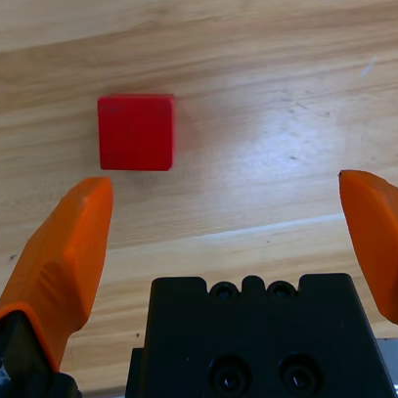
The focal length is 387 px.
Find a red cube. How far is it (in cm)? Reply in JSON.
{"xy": [137, 131], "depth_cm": 20.8}
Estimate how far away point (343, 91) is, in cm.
24.7
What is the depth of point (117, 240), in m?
0.27
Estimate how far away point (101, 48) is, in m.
0.24
